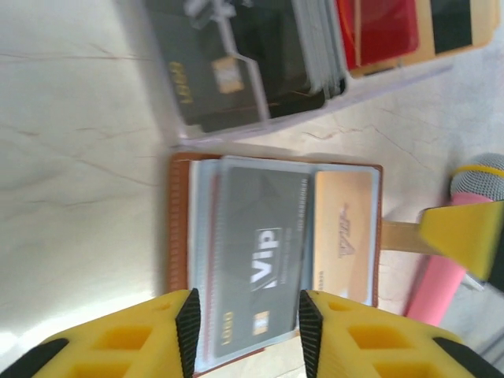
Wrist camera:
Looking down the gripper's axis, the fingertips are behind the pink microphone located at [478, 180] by 17.0 centimetres.
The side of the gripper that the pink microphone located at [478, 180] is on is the right.
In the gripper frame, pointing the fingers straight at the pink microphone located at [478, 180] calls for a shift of 19.7 centimetres to the right and 3.5 centimetres down.
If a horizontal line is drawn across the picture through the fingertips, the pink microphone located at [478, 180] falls above it.
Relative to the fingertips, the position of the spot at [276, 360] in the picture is lower.
